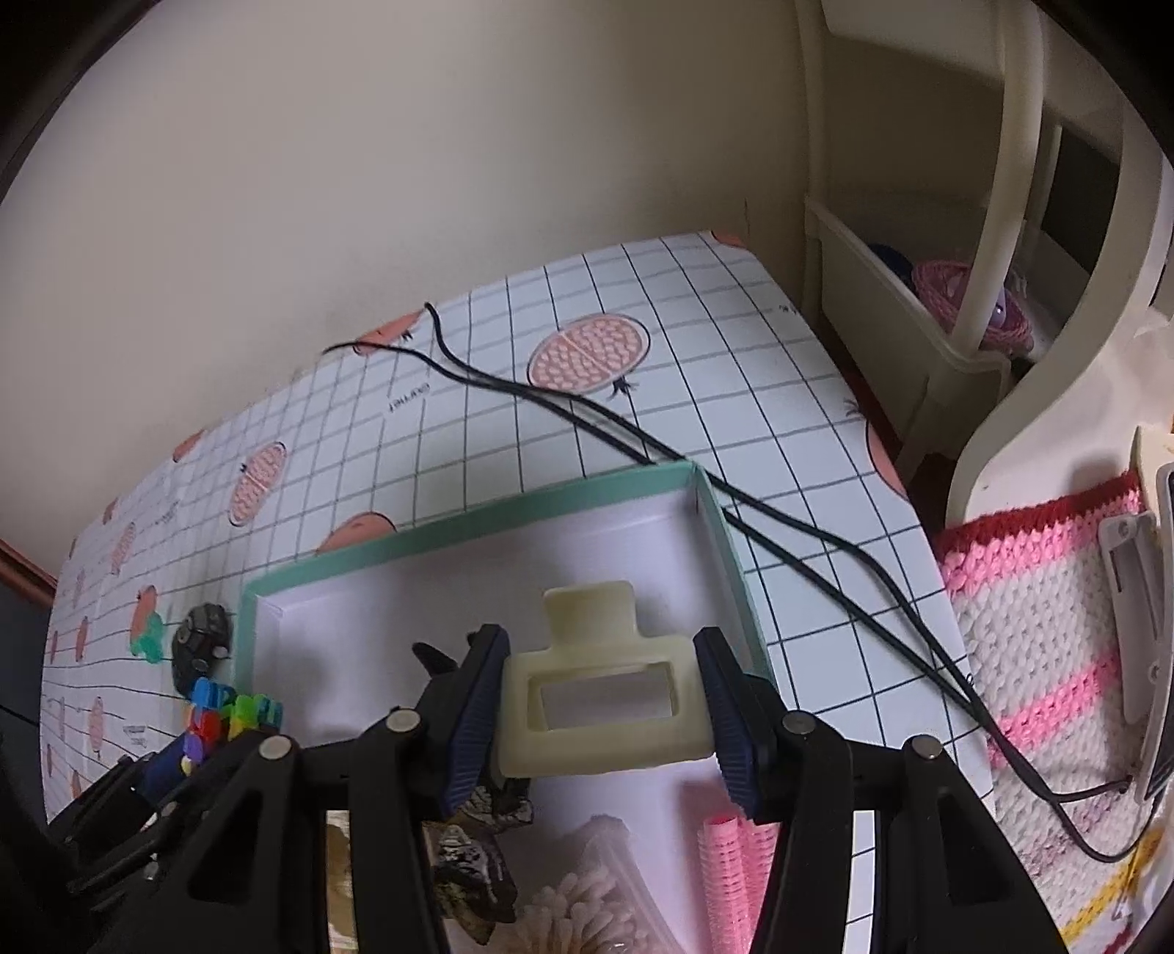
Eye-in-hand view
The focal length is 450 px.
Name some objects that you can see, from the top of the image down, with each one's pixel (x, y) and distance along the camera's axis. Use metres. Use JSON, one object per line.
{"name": "white and green box", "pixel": [329, 636], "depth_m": 0.187}
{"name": "pink hair roller", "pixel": [758, 842], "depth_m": 0.100}

